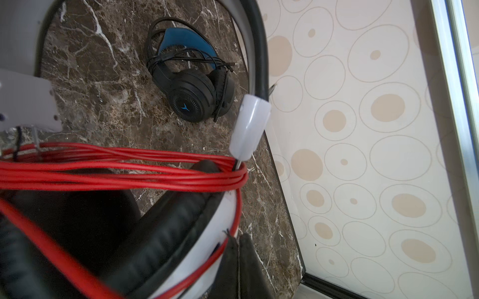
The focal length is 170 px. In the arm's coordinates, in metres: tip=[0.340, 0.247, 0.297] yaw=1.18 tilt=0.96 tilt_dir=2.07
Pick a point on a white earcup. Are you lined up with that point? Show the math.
White earcup: at (202, 248)
Going straight down, the gripper lands at: (129, 206)
Error right in the image ≈ -0.017 m (measured parallel to the ground, though from here the point appears right of the landing spot)
Error up in the image ≈ -0.001 m
Image right, in the arm's axes = (cos(yaw), sin(yaw)) = (cos(1.18), sin(1.18)) = (0.381, 0.925)
Image up, in the arm's axes = (-sin(yaw), cos(yaw)) = (-0.925, 0.381)
Move = error right × image right + error up × image up = -0.017 × (0.381, 0.925) + (-0.001) × (-0.925, 0.381) = (-0.006, -0.016) m
Target = tip + move = (0.340, 0.247) + (-0.006, -0.016) = (0.334, 0.231) m
Length of the move = √((-0.006)² + (-0.016)²) = 0.017 m
Lined up (within 0.02 m)? 0.017 < 0.02, so yes
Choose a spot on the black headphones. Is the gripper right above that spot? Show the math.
Black headphones: at (191, 85)
Going straight down, the gripper lands at: (129, 206)
Error right in the image ≈ 0.054 m
Error up in the image ≈ 0.201 m
Image right, in the arm's axes = (cos(yaw), sin(yaw)) = (cos(1.18), sin(1.18)) = (0.381, 0.925)
Image up, in the arm's axes = (-sin(yaw), cos(yaw)) = (-0.925, 0.381)
Move = error right × image right + error up × image up = 0.054 × (0.381, 0.925) + 0.201 × (-0.925, 0.381) = (-0.165, 0.127) m
Target = tip + move = (0.340, 0.247) + (-0.165, 0.127) = (0.175, 0.374) m
Length of the move = √((-0.165)² + 0.127²) = 0.208 m
Lined up (within 0.02 m)? 0.208 ≥ 0.02, so no
